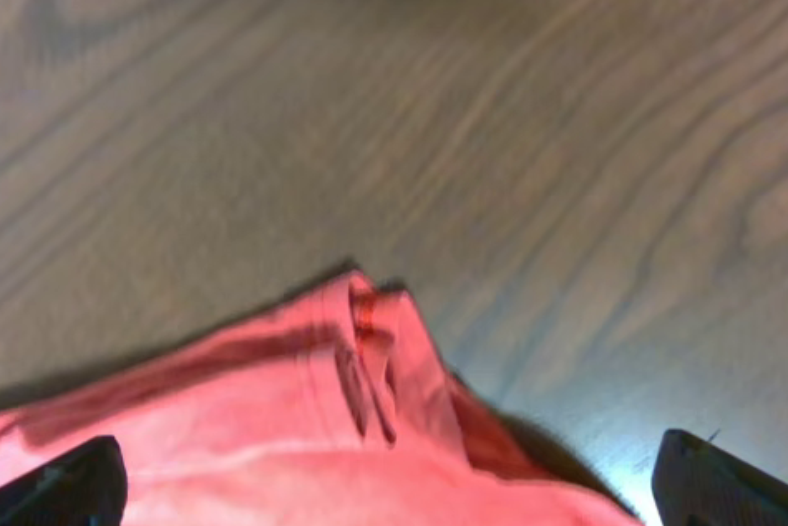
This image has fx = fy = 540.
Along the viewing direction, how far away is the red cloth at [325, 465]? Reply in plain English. Estimated at 10 inches.
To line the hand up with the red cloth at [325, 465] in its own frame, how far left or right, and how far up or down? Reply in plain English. The gripper should go 1 inch to the left and 5 inches down.
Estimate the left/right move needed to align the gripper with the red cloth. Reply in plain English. Around 1 inch left.
